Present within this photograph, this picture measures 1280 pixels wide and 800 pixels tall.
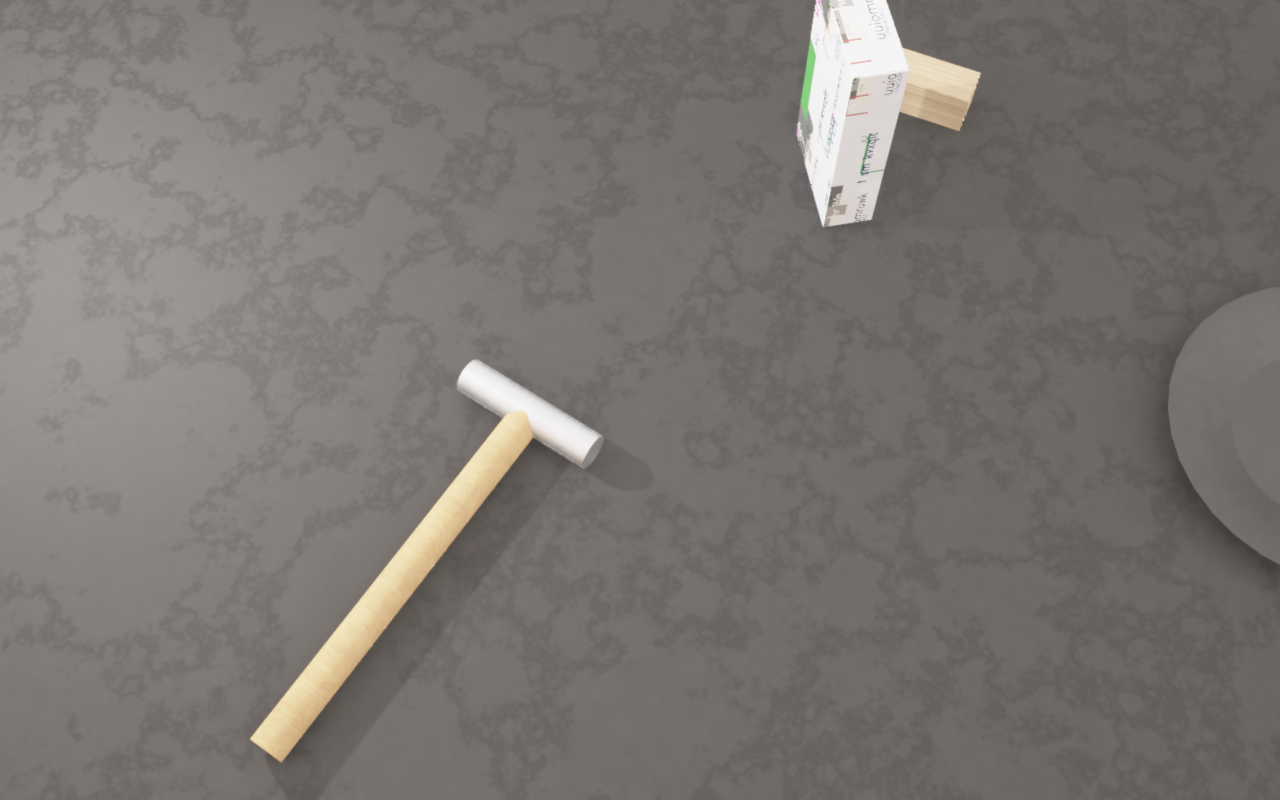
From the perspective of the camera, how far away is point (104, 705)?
34.16 inches

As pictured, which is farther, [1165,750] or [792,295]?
[792,295]

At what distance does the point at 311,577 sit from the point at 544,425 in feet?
0.624

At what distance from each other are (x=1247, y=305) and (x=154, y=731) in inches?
32.27

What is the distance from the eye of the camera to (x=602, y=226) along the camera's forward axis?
3.371 ft

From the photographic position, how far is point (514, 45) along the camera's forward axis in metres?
1.108

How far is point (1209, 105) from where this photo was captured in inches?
42.19

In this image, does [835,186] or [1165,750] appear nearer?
[1165,750]

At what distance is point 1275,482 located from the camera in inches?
36.31

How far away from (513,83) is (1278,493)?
0.661m

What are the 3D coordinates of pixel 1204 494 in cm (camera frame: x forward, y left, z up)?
(90.2, -38.5, -6.4)

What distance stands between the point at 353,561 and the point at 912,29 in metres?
0.633

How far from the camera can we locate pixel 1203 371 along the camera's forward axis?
0.950 metres

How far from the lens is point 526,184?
3.431 ft

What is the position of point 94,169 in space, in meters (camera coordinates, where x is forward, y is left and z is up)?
(1.057, 0.437, 0.184)

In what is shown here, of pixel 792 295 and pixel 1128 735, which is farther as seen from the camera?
pixel 792 295

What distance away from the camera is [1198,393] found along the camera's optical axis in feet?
3.093

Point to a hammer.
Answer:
(428,542)
